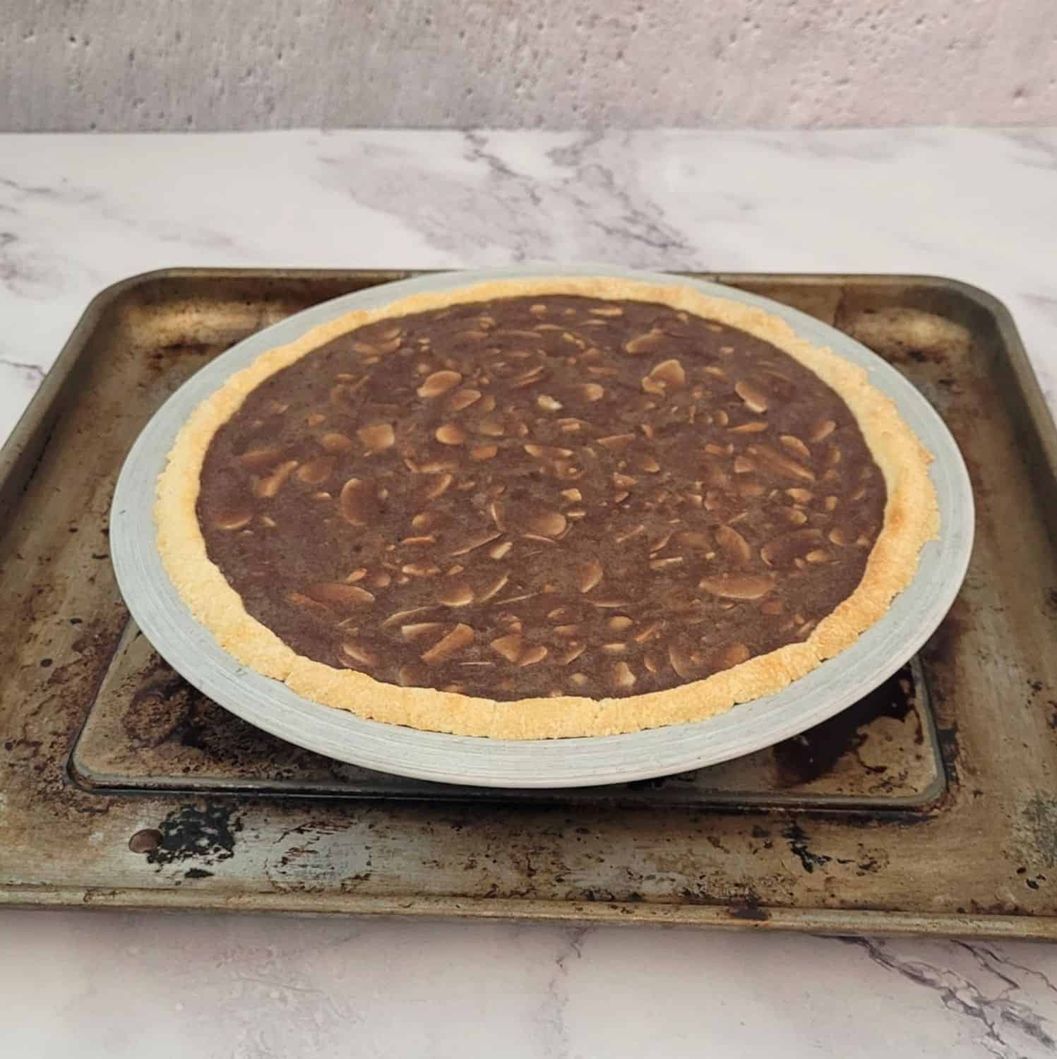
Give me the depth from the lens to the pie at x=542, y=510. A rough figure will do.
592 mm.

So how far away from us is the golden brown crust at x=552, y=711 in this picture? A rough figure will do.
525 mm.

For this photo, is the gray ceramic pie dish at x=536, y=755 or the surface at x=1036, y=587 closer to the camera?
The gray ceramic pie dish at x=536, y=755.

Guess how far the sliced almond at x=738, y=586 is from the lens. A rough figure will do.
562 mm.

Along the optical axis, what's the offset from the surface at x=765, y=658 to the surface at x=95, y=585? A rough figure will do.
88 mm.

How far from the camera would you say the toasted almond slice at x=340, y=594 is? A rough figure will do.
564 mm.

